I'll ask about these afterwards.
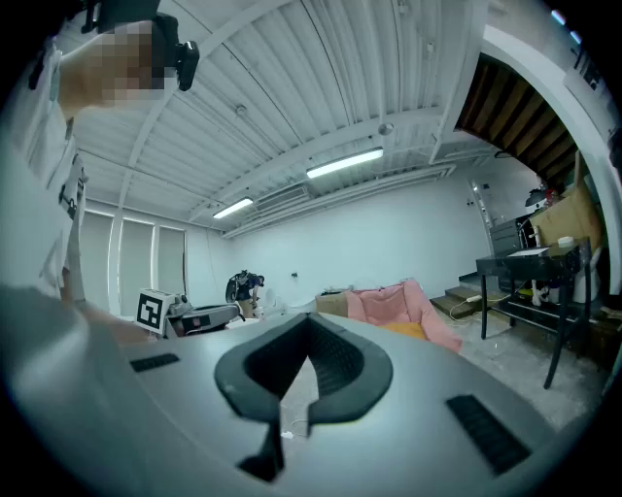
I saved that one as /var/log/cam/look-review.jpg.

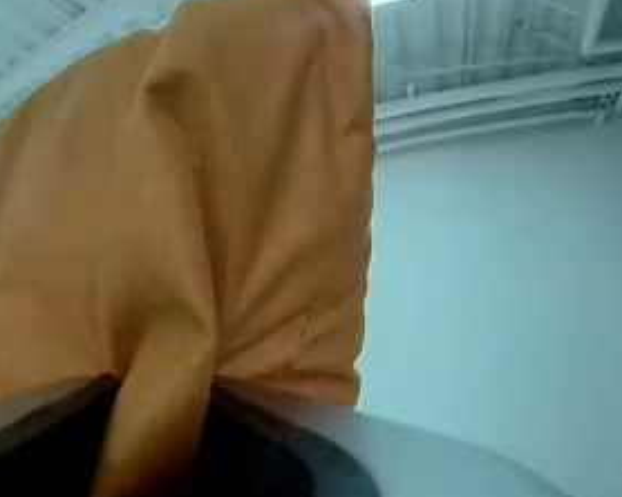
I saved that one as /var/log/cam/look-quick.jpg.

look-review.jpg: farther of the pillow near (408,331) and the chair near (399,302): chair
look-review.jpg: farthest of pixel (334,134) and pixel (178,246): pixel (178,246)
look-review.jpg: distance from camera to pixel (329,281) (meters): 3.15
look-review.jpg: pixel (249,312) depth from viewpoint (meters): 2.80
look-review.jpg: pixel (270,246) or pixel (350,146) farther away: pixel (270,246)
